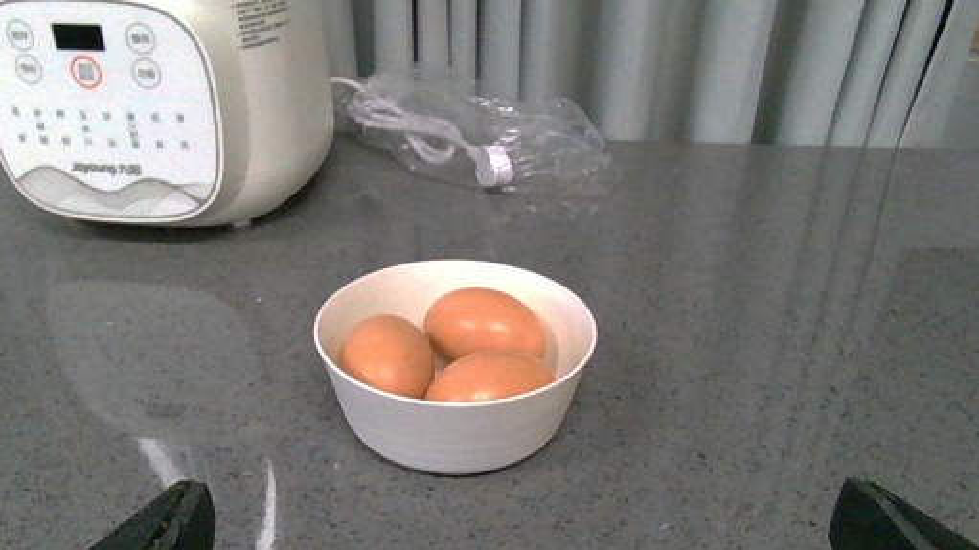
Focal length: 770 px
How far forward until the jaws are level with the round white bowl located at <455, 428>?
[1] 6 inches [2] 13 inches
1

Is the gripper's aim off the uppermost egg located at <485, 328> by no more than 2 inches?
[1] Yes [2] No
2

Forward distance along the gripper's pointing direction, fingertips to the uppermost egg located at <485, 328>?
[1] 4 inches [2] 19 inches [3] 9 inches [4] 2 inches
3

